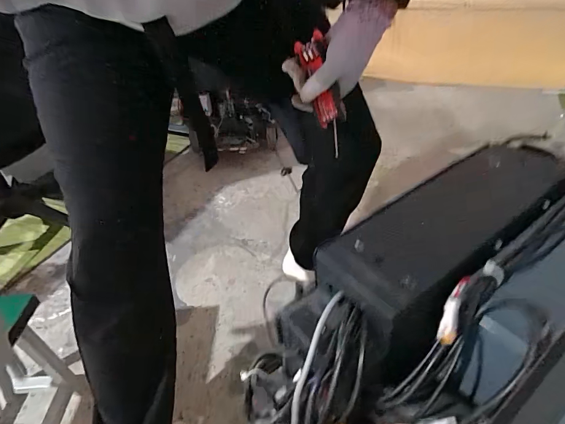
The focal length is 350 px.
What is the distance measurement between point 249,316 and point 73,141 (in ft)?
2.011

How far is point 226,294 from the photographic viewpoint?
101.7cm

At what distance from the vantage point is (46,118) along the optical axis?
492 millimetres

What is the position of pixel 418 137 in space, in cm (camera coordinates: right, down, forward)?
(73.2, -40.2, 190.9)

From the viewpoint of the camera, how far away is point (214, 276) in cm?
106.5

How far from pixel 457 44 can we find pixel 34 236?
7.639 feet

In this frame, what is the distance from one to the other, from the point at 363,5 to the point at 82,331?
592mm

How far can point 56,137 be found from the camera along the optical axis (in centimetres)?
50.1

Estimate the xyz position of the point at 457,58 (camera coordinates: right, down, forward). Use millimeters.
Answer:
(1027, -901, 2076)

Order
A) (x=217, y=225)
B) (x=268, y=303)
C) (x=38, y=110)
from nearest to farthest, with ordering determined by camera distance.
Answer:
1. (x=38, y=110)
2. (x=268, y=303)
3. (x=217, y=225)

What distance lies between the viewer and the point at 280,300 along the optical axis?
3.199ft

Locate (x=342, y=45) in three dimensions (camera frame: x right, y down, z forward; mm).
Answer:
(72, -201, 427)

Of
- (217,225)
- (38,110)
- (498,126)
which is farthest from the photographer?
(498,126)

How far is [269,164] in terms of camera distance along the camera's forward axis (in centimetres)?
143.1

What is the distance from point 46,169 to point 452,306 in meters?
1.569

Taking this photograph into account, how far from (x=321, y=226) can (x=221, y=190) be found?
0.751 metres

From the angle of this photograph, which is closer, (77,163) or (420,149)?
(77,163)

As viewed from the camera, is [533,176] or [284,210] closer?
[533,176]

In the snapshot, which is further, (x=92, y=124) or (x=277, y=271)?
(x=277, y=271)

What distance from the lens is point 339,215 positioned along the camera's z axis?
73.6cm

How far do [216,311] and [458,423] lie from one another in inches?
31.74

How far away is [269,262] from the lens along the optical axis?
3.556ft

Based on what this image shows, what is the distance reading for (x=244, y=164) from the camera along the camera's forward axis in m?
1.459
